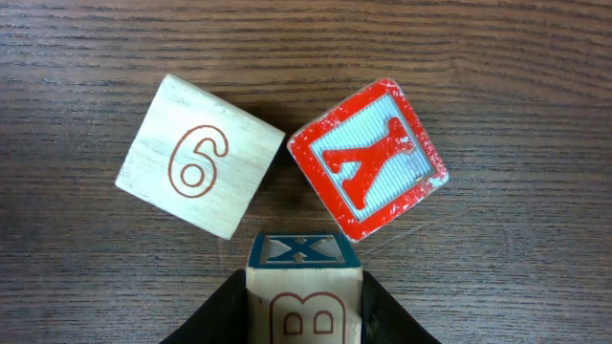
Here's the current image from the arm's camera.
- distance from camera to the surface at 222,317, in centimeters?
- 6.6 cm or so.
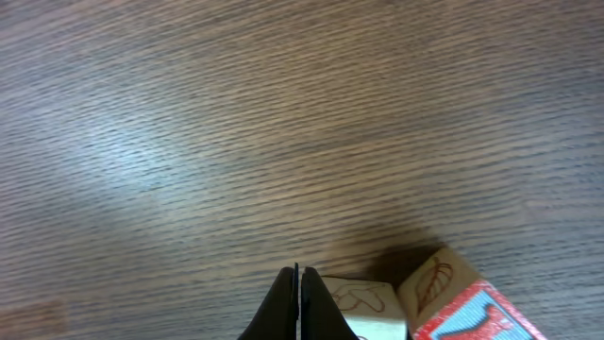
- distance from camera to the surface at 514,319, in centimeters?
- 9.2 cm or so.
